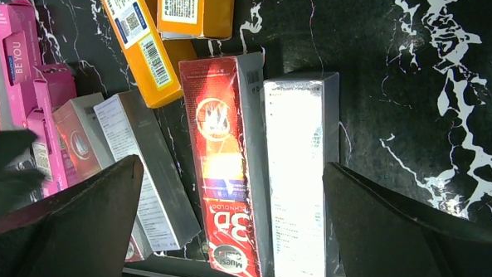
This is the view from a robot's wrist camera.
Prompt: Which side of the image, right or left, is farther from the long cardboard toothpaste box at (166, 217)?
Response: right

Prompt: Cropping away the half of the image with the part of the bright pink cardboard toothpaste box at (53, 84), which half would be kept, right or left?
Response: right

